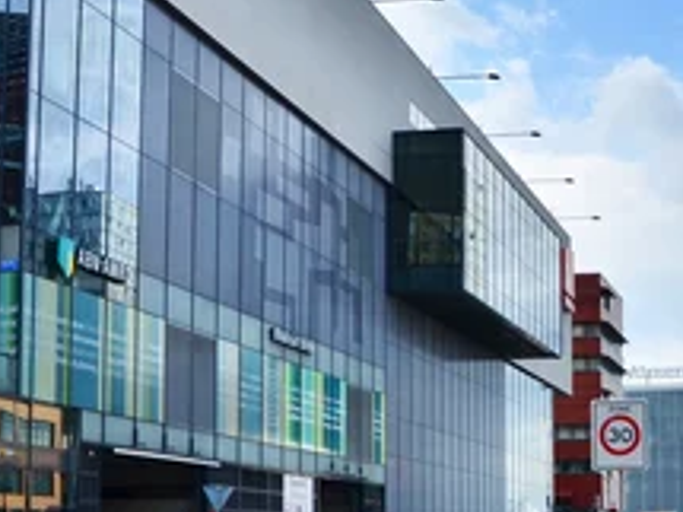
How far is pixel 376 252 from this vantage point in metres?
61.4

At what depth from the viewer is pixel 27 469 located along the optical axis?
36502 millimetres

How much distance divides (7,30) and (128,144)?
5202 mm

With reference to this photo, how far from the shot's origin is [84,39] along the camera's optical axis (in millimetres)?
39492

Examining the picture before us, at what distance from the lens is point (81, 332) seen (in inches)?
1525

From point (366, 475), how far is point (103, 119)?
22.6 meters

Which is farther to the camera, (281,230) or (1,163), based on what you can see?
(281,230)

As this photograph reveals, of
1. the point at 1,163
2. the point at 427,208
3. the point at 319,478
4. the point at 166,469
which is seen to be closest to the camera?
the point at 1,163

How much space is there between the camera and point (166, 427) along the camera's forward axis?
1679 inches

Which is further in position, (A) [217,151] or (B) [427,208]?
(B) [427,208]

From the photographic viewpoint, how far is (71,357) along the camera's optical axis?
3831cm

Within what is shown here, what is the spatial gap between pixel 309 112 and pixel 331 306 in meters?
7.07

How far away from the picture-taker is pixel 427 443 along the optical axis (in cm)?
6699

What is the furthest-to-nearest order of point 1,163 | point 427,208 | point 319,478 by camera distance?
1. point 427,208
2. point 319,478
3. point 1,163

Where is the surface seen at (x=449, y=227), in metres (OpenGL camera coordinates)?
(4.53, 1.20, -63.74)

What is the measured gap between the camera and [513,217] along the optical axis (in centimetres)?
7499

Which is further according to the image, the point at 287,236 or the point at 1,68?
the point at 287,236

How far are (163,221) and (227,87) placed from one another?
6400mm

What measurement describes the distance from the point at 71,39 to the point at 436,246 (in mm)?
27019

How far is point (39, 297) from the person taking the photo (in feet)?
121

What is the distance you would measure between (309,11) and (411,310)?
16325 millimetres

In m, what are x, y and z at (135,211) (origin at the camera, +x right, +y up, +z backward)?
(-5.37, 1.12, -41.35)

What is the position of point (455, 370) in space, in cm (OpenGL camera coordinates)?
(548, -549, -7286)
